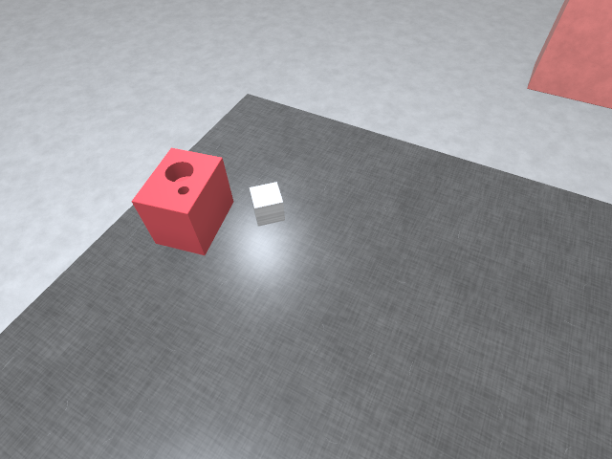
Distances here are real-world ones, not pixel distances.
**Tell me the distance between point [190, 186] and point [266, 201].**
8.7 cm

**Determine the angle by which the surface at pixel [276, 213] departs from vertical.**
0°

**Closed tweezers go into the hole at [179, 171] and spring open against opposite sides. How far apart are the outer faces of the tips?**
3.1 cm

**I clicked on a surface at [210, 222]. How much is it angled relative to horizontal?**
90°

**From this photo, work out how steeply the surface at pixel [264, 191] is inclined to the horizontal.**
0°

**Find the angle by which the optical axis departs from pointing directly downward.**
37°

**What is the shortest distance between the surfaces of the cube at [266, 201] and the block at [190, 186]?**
2.6 cm

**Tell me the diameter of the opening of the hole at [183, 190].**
1.2 cm

